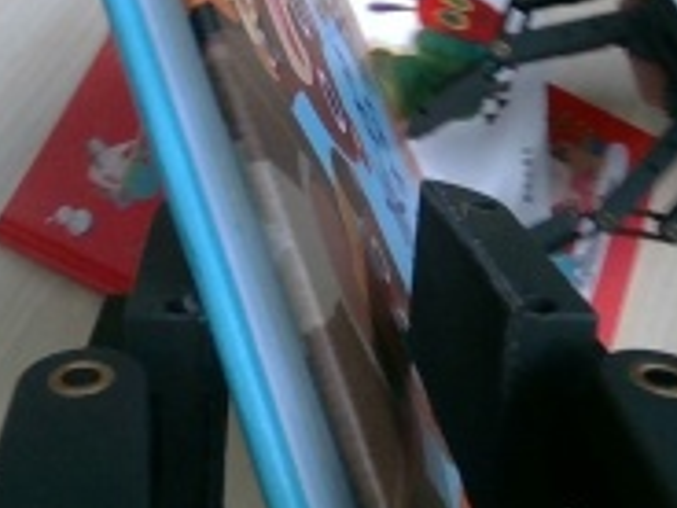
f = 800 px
Find the depth of point (263, 406). (Unit: cm) Tell me briefly. Around 6.8 centimeters.
What distance separates the white page at (502, 130) from the camera? (Unit: cm) Tell me briefly. Roughly 34.8 centimeters from the viewpoint.
What's the range from the camera to point (156, 329)? (Unit: cm) Tell me briefly. 7.4 centimeters or so.
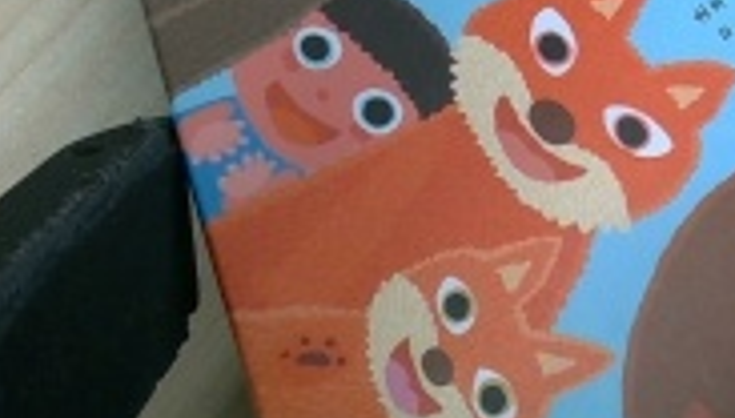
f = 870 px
Find the depth of point (431, 211). (Unit: cm) Tell me briefly. Around 8.6 centimeters.
What distance separates point (415, 415) from the camera? (Unit: cm) Tell me briefly. Roughly 8.1 centimeters from the viewpoint.
What's the range from the camera to point (556, 303)? (Unit: cm) Tell me briefly. 8.4 centimeters or so.
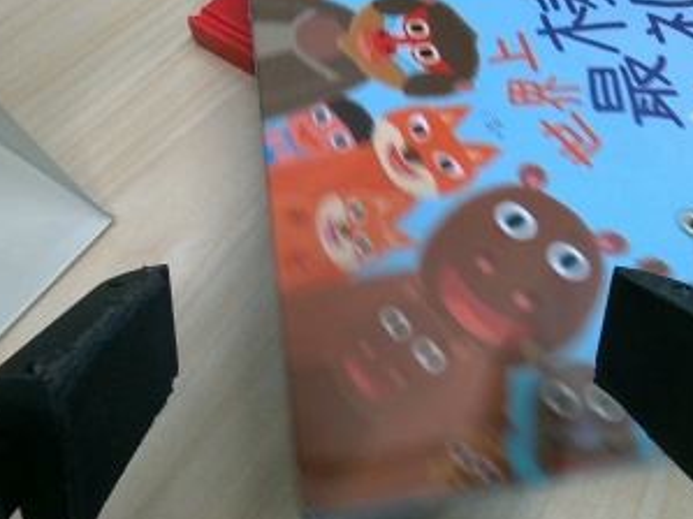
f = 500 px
Find the depth of the red book at (225, 28). (Unit: cm) Tell me briefly. Around 18.4 centimeters.
What distance separates point (96, 170) from the camera? (Unit: cm) Tell me briefly. Roughly 16.9 centimeters from the viewpoint.
What's the range from the camera to point (432, 436)? (Unit: cm) Tell me briefly. 10.3 centimeters or so.
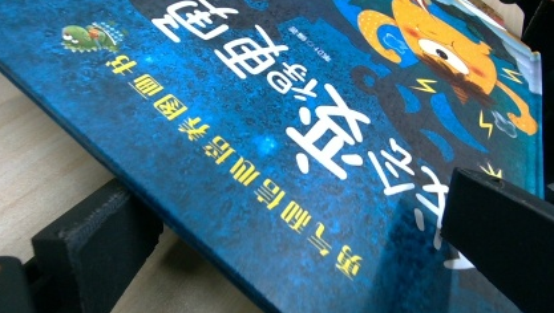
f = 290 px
Find the depth of the blue picture book at (274, 131). (Unit: cm) Tell me briefly. Around 8.9 centimeters.
What distance separates point (19, 246) from the camera? (Unit: cm) Tell me briefly. Roughly 9.3 centimeters from the viewpoint.
What's the range from the camera to point (355, 100)? (Unit: cm) Tell me briefly. 11.4 centimeters or so.
